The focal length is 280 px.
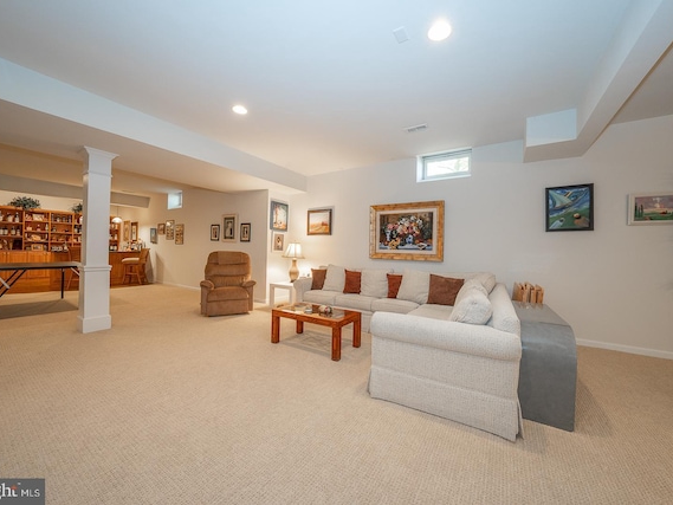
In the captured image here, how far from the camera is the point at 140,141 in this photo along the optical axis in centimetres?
347

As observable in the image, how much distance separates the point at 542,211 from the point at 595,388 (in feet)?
7.53

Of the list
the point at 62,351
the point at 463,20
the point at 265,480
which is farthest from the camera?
the point at 62,351

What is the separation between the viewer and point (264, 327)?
4.27m

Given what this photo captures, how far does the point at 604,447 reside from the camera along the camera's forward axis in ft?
5.70

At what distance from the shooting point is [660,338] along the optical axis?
3.20 metres

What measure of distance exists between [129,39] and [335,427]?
11.0ft

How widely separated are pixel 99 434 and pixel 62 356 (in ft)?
6.00

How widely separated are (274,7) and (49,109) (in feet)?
8.48

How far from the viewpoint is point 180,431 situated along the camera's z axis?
6.12ft

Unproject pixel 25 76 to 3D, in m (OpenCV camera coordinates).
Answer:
(-2.92, -1.66, 2.69)

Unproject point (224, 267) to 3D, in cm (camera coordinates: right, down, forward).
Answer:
(-208, 28, 524)

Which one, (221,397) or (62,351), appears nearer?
(221,397)

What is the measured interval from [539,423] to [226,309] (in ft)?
14.5

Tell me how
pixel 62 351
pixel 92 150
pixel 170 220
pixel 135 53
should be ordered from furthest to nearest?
pixel 170 220 → pixel 92 150 → pixel 62 351 → pixel 135 53

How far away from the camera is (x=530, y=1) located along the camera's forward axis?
1803 millimetres

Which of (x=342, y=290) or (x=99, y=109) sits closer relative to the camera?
(x=99, y=109)

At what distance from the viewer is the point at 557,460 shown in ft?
5.34

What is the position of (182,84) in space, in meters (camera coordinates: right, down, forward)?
(-1.53, -1.68, 2.83)

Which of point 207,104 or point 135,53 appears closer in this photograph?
point 135,53

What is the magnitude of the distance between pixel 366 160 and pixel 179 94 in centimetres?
298

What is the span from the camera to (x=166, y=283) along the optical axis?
824cm

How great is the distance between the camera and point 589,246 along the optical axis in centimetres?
353
